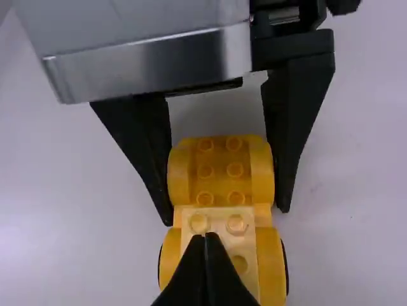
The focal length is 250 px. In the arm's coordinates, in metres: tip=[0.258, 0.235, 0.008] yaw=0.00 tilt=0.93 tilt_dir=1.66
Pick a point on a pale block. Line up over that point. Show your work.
Pale block: pixel (219, 223)
Spot straight below the gripper: (217, 258)
Gap right in the picture ≈ 0.005 m
Gap up in the picture ≈ 0.011 m
Picture right, in the arm's axes = (cos(yaw), sin(yaw)) = (cos(0.00), sin(0.00)) = (1.000, 0.000)
Picture up, in the arm's axes = (-sin(yaw), cos(yaw)) = (0.000, 1.000)
Move = gap right × picture right + gap up × picture up = 0.005 × (1.000, 0.000) + 0.011 × (0.000, 1.000) = (0.005, 0.011) m
New position = tip + move = (0.258, 0.235) + (0.005, 0.011) = (0.263, 0.246) m
Distance to move = √(0.005² + 0.011²) = 0.012 m
Lined up before the move (within 0.02 m)? 0.012 < 0.02, so yes
